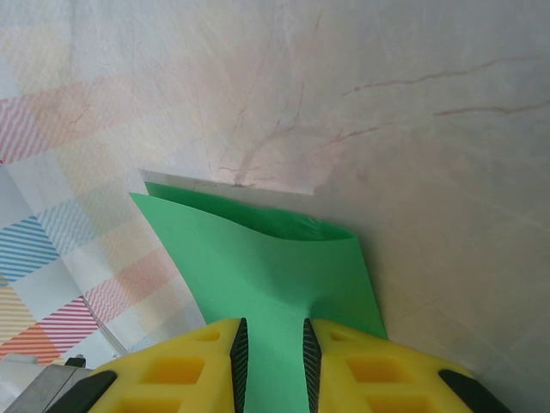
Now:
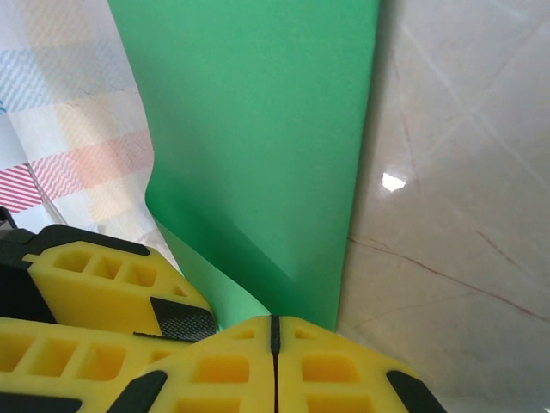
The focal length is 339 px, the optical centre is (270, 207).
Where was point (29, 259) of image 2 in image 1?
out of view
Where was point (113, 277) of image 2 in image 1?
out of view
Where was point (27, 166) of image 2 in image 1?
[81, 298]
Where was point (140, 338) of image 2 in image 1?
out of view
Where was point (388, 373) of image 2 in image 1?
on the gripper
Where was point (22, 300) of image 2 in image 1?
out of view
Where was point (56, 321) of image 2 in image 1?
out of view
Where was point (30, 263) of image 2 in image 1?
out of view
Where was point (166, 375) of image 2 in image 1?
on the gripper
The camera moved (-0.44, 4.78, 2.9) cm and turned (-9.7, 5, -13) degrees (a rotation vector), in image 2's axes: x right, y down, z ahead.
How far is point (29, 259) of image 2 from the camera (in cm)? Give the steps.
Same point in image 1: out of view, so can't triangulate
Depth ~ 11.3 cm
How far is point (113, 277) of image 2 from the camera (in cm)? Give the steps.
Same point in image 1: out of view, so can't triangulate
Depth ~ 12.6 cm
